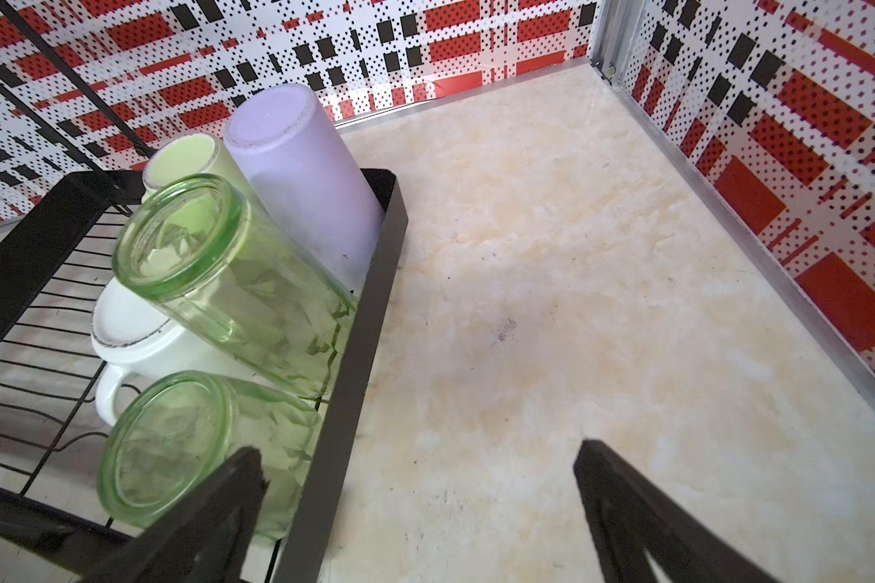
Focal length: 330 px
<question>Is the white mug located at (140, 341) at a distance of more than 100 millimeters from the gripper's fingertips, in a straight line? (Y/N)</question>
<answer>Y</answer>
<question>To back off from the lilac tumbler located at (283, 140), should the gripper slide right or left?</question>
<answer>Right</answer>
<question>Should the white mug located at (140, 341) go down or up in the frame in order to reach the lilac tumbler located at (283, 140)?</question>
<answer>Up</answer>
